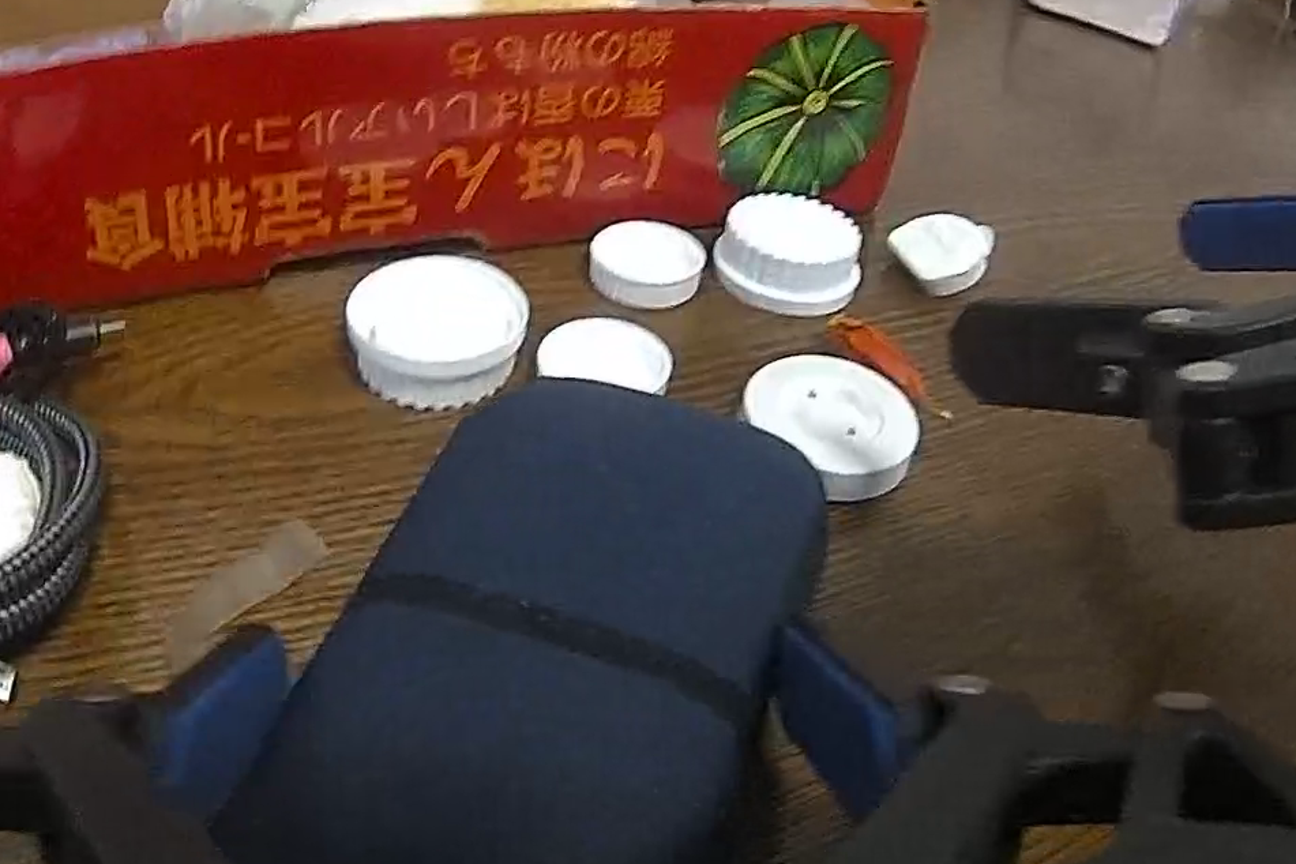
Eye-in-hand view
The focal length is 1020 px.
Suppose you stand behind the camera facing the same way. Which shoulder, right or left, is the lids farther from? -> Right.
Cropping away the half of the image with the lids, which half would be kept, left or right? -> Right.
